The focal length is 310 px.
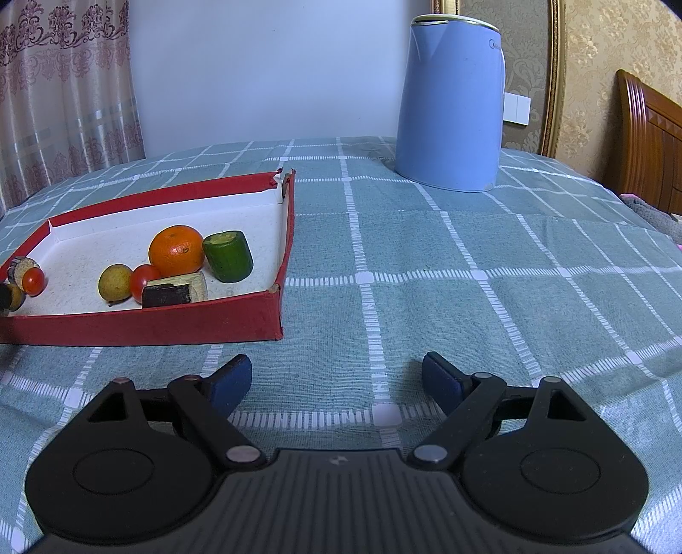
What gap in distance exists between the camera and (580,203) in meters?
0.370

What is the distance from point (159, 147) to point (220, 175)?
41.22 inches

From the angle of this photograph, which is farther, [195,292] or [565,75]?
[565,75]

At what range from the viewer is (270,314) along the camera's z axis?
0.534ft

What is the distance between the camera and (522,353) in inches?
6.34

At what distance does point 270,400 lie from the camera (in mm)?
144

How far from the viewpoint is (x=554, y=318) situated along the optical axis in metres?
0.183

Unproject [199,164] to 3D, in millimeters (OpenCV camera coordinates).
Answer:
(-236, -206, 486)

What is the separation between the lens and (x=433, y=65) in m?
0.299

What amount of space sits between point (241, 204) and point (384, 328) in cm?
20.7

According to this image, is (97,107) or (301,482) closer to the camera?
(301,482)

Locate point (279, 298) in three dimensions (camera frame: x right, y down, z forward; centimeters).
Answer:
(-3.1, 0.8, 17.3)

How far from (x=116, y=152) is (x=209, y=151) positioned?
95.5cm

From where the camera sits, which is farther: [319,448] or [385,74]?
[385,74]

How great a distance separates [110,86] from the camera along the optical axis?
35.66 inches

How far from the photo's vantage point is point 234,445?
0.058m

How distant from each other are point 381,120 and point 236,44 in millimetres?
597
